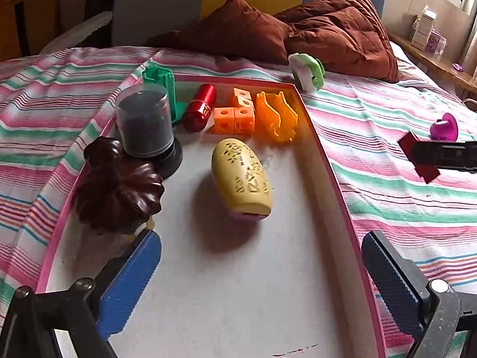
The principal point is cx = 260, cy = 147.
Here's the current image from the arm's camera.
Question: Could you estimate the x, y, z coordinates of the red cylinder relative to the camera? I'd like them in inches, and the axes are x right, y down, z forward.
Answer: [-2.3, -1.8, 9.1]

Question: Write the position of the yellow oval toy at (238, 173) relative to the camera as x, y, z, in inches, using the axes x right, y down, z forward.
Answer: [-0.6, 0.4, 6.9]

